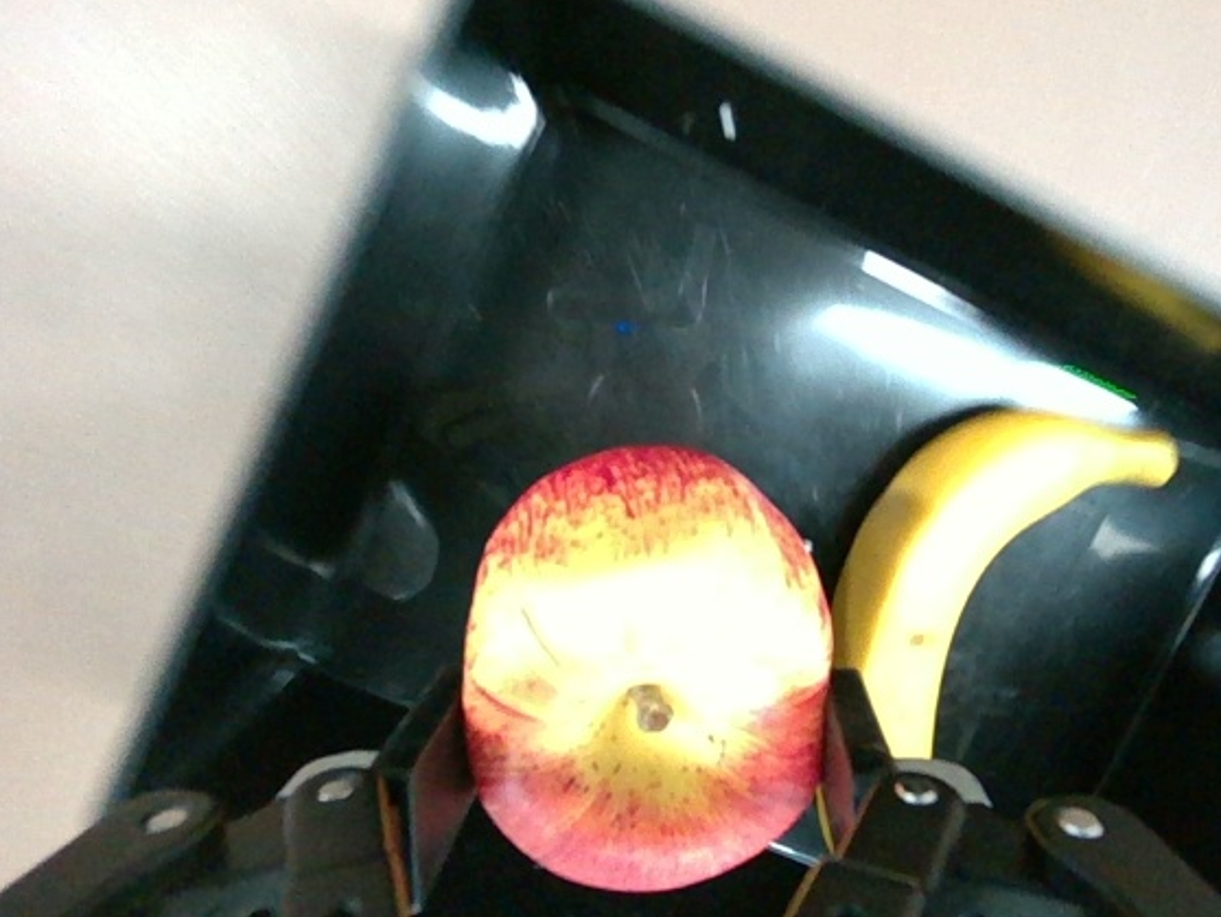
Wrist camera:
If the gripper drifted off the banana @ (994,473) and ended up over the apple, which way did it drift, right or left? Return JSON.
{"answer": "left"}
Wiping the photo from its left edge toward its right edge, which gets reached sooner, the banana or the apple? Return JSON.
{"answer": "the apple"}
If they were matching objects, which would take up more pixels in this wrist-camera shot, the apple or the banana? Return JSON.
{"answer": "the apple"}
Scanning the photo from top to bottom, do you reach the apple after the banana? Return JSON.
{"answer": "yes"}
